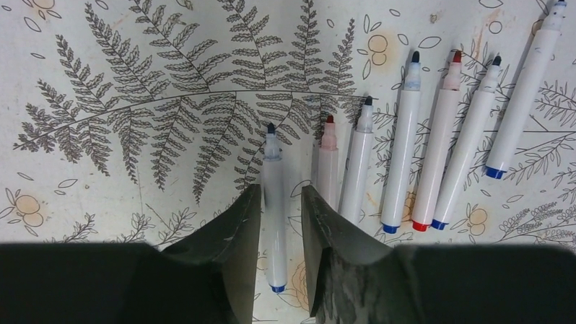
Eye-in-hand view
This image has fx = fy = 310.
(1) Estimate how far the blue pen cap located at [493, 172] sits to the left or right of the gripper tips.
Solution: 10.6 cm right, roughly.
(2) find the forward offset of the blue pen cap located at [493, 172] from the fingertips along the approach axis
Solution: 1.1 cm from the fingertips.
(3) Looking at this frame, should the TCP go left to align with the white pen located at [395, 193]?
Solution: no
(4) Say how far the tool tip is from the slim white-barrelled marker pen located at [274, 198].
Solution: About 0.7 cm straight-line.
